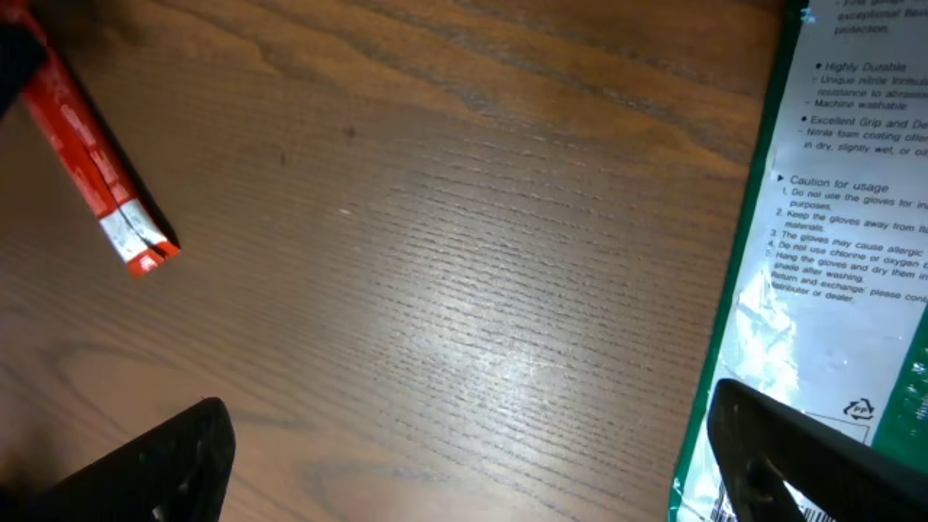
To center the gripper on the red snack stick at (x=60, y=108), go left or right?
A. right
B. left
B. left
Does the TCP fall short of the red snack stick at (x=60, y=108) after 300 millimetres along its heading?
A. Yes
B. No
B. No
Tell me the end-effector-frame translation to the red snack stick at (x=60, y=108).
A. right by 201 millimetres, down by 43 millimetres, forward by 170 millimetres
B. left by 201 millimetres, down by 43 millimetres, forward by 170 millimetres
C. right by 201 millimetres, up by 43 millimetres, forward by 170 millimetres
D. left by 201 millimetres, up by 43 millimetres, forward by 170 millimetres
D. left by 201 millimetres, up by 43 millimetres, forward by 170 millimetres
